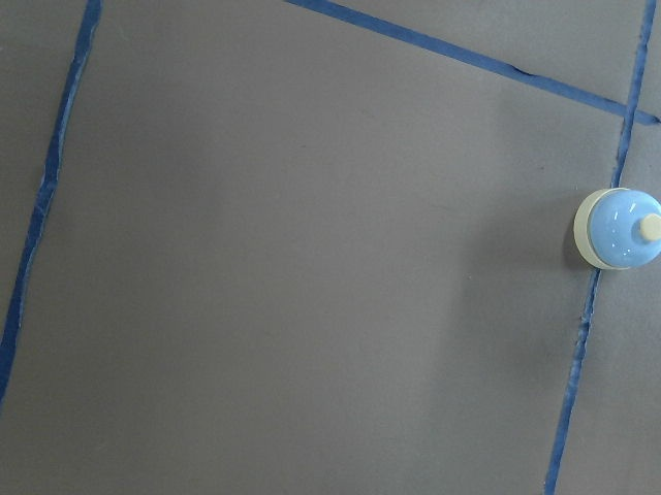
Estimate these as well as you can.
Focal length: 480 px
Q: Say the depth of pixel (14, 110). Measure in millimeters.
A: 290 mm
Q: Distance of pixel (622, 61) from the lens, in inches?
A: 15.1 in
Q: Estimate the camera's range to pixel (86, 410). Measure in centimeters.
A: 30.0 cm
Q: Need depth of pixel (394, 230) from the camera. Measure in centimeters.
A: 34.4 cm
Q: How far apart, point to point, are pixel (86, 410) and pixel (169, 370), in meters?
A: 0.055 m
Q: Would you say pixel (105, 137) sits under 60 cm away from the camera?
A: yes
